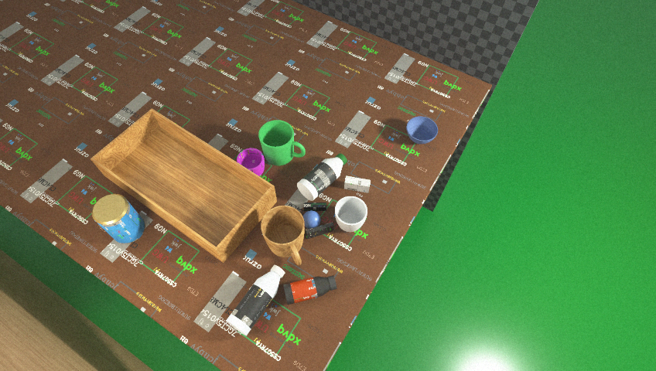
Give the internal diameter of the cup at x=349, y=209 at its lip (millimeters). 67
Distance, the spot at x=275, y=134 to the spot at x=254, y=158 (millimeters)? 83
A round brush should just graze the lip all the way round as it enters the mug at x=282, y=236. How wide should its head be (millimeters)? 88
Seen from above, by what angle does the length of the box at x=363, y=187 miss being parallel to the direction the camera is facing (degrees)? 80
